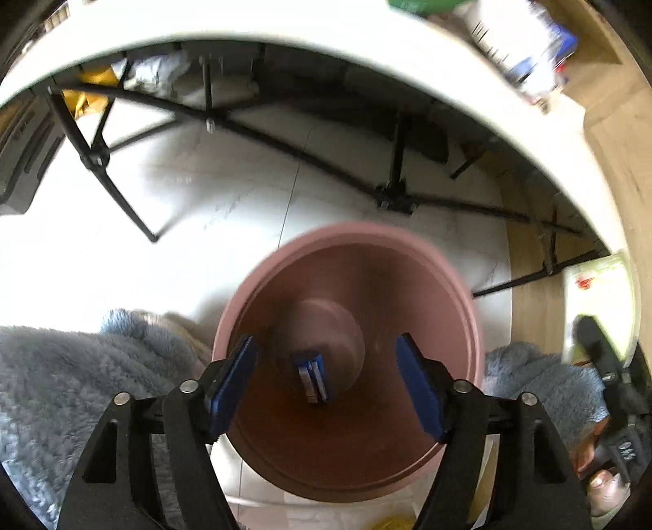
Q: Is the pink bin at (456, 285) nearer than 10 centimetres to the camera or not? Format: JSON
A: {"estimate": false}
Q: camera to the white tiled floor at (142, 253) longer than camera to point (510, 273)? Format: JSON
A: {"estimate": false}
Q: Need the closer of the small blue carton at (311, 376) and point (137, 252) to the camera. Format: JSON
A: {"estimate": "small blue carton at (311, 376)"}
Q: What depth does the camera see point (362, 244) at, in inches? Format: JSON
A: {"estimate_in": 8.8}
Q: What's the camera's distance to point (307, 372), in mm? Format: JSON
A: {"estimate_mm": 348}
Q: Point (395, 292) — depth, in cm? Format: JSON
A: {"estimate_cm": 30.4}
